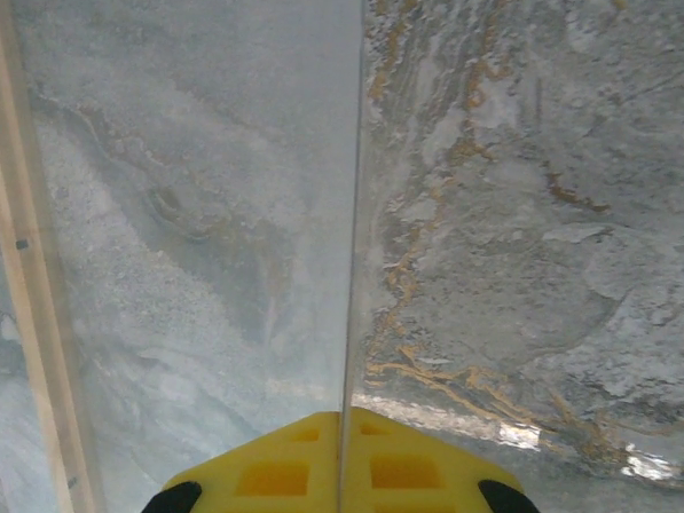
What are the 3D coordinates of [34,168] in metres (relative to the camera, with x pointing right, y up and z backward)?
(-0.148, 0.042, -0.212)

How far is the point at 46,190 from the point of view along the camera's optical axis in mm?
214

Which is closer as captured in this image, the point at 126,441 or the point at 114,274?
the point at 114,274

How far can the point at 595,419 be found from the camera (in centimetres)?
13.0

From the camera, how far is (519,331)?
5.28 inches

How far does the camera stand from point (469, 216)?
133 mm

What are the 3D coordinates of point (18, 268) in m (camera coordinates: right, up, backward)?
(-0.159, -0.006, -0.215)

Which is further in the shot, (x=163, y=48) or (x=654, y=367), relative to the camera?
(x=163, y=48)

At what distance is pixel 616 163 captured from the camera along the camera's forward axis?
0.11 m

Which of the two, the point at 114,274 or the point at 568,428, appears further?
the point at 114,274

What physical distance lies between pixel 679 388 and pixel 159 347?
195mm

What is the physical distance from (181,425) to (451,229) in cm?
16.0

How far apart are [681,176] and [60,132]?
23.4 cm

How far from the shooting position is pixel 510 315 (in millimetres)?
134

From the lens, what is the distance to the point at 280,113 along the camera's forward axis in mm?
152

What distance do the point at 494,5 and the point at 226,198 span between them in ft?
0.35

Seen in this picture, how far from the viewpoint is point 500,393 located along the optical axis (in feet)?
0.46

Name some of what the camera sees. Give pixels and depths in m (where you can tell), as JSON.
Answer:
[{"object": "thin clear pane", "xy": [354, 216]}, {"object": "frame rail", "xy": [23, 273], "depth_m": 0.215}]
